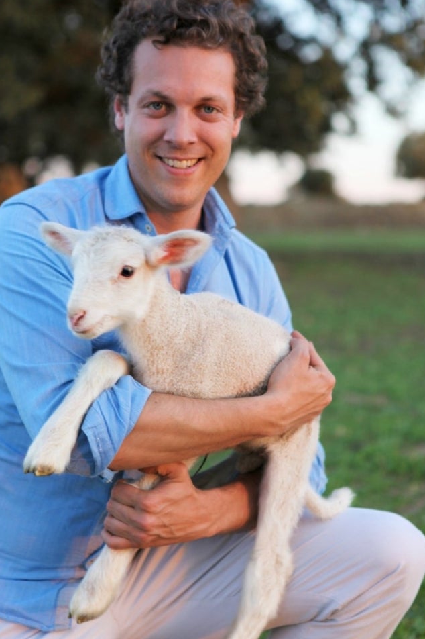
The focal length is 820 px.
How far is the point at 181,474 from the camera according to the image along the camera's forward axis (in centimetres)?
230

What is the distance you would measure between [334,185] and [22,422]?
35.8m

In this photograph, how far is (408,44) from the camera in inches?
612

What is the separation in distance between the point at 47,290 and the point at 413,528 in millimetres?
1333

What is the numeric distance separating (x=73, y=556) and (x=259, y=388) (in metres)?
0.72

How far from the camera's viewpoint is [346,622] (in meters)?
2.49

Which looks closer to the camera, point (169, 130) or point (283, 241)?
point (169, 130)

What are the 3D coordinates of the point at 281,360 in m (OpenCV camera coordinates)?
(0.21, 0.12, 2.43)

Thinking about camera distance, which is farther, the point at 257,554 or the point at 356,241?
the point at 356,241

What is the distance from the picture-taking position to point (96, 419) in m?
2.00

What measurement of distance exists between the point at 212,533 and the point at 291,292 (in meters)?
11.1

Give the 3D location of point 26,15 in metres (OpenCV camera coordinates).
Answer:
(-2.89, -4.71, 12.61)

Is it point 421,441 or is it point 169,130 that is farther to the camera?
point 421,441

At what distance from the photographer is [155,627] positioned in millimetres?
2519

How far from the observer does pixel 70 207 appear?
2.47 m

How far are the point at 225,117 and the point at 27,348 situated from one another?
1.07 m

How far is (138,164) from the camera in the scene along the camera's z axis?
8.61 ft

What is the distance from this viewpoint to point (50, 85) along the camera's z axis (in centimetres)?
1463

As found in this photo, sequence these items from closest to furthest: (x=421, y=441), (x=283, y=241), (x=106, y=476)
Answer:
(x=106, y=476)
(x=421, y=441)
(x=283, y=241)

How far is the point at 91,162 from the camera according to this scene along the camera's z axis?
2523 cm

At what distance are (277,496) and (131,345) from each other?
24.8 inches

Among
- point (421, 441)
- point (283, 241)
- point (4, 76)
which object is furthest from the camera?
point (283, 241)

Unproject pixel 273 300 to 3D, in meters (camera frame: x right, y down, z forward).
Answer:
(0.22, -0.07, 2.90)
